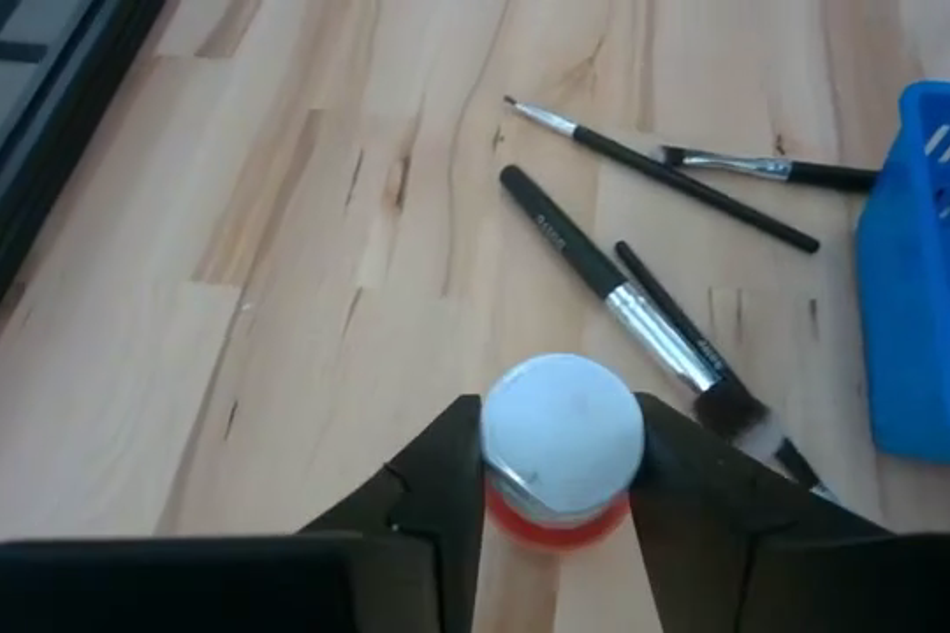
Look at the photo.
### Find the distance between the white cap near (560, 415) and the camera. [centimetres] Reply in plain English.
From the viewpoint of this photo, the white cap near (560, 415) is 9.1 centimetres away.

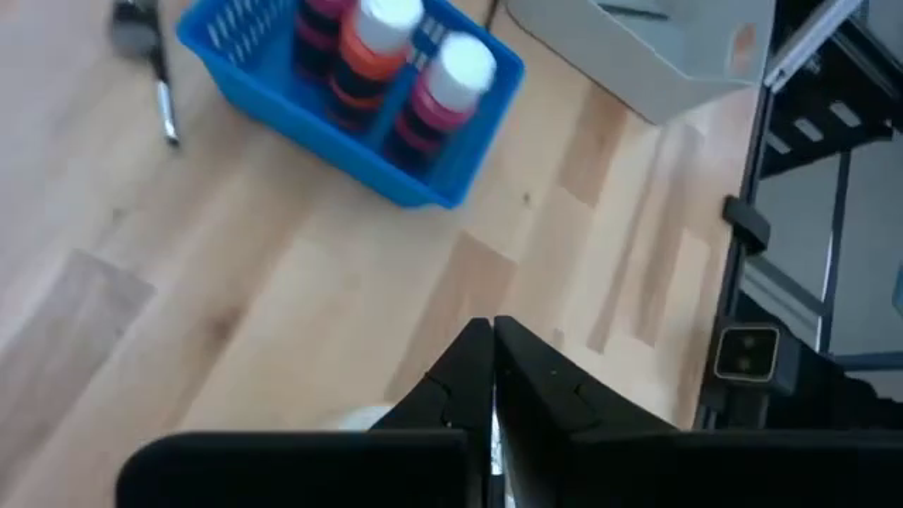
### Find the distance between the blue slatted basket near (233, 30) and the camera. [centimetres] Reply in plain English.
From the viewpoint of this photo, the blue slatted basket near (233, 30) is 23.6 centimetres away.

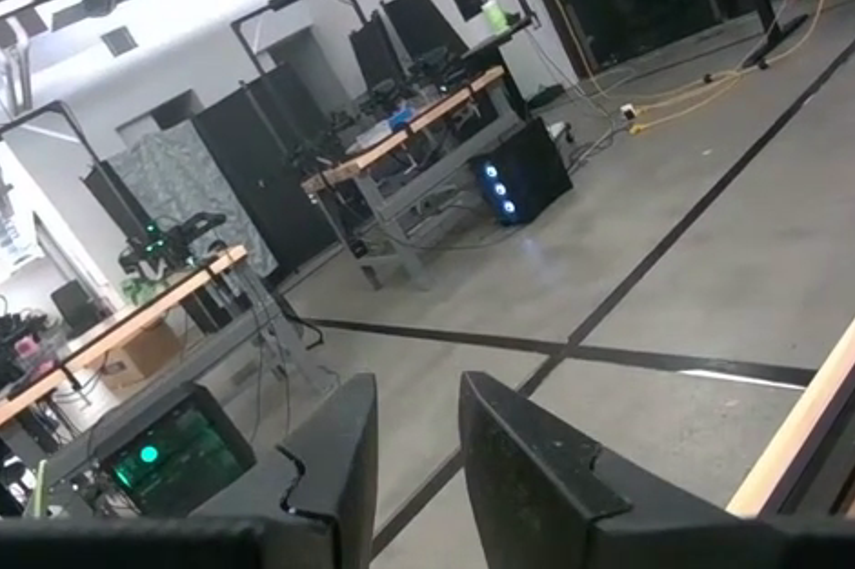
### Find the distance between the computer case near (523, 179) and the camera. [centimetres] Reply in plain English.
From the viewpoint of this photo, the computer case near (523, 179) is 350.9 centimetres away.

